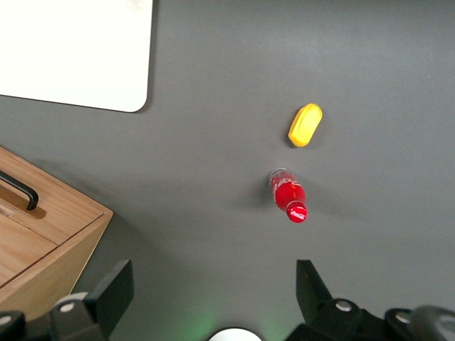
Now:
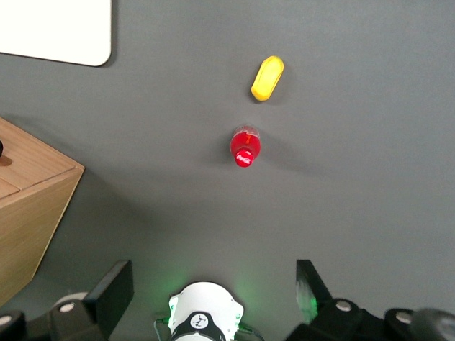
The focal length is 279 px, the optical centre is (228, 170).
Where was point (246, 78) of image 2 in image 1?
[282, 124]
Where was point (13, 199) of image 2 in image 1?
[53, 258]
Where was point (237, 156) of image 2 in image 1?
[292, 212]
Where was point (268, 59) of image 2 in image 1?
[307, 107]
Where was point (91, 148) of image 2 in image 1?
[121, 193]
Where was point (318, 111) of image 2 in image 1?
[354, 156]
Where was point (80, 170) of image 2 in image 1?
[109, 216]
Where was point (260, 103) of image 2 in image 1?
[297, 148]
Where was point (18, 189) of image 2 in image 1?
[56, 245]
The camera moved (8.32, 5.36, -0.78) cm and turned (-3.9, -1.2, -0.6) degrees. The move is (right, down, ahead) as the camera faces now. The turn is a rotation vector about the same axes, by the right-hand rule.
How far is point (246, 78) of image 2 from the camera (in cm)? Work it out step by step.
Same point in image 1: (282, 124)
Lens distortion: small
Corrected for the turn = (282, 124) rotated by (3.9, 1.2, 0.6) degrees = (289, 105)
Disparity in x = 289 − 246 = 43 px
Pixels from centre = 289 − 228 = 61 px
Depth = (focal length × move right − pixels from centre × move ahead) ÷ disparity = (279 × 8.32 − 61 × (-0.78)) ÷ 43 = (2321.28 − (-47.58)) ÷ 43 = 2368.86 ÷ 43 = 55.1 cm
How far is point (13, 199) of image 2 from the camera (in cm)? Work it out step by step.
Same point in image 1: (53, 258)
Lens distortion: small
Corrected for the turn = (53, 258) rotated by (3.9, 1.2, 0.6) degrees = (63, 235)
Disparity in x = 63 − 13 = 50 px
Pixels from centre = 63 − 228 = -165 px
Depth = (focal length × move right − pixels from centre × move ahead) ÷ disparity = (279 × 8.32 − (-165) × (-0.78)) ÷ 50 = (2321.28 − 128.7) ÷ 50 = 2192.58 ÷ 50 = 43.9 cm
